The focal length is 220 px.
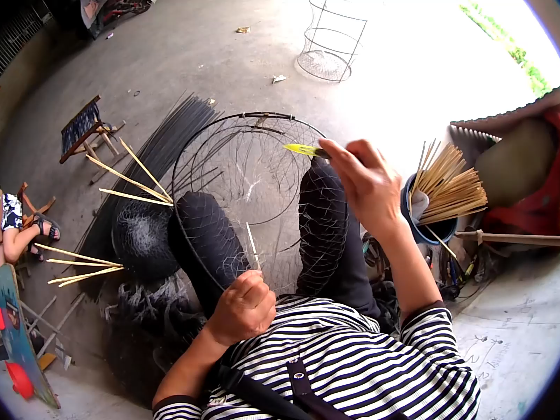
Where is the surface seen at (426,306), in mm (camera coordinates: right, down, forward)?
(242, 157, 267)

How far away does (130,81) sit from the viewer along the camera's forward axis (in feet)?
3.377

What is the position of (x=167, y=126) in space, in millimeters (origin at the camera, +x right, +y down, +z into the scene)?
(-557, -421, 911)

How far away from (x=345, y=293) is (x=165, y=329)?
1.865ft

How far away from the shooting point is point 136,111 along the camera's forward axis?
3.135 ft

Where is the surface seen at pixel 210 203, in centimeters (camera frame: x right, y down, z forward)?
(-13.3, -1.3, 39.7)

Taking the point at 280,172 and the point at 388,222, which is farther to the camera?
the point at 280,172

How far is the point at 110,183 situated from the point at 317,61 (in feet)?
4.277

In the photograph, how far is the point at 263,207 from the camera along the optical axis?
80.0 centimetres

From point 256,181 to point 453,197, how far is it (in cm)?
73.6

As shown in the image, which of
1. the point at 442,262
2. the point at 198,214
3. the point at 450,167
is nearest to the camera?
the point at 198,214

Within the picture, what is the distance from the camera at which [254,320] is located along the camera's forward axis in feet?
0.875

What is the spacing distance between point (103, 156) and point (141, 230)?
674 mm

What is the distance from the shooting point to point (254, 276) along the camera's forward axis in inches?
12.09

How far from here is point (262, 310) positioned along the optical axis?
27.8 cm

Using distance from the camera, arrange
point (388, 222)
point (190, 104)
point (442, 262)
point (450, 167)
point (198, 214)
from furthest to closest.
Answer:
point (190, 104)
point (442, 262)
point (450, 167)
point (198, 214)
point (388, 222)

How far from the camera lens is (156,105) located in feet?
3.155

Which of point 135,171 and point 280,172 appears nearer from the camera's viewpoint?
point 280,172

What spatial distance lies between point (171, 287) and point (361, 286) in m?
0.674

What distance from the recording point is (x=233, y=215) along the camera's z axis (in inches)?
31.69

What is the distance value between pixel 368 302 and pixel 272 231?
465 mm

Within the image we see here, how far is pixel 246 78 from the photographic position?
101.6 cm
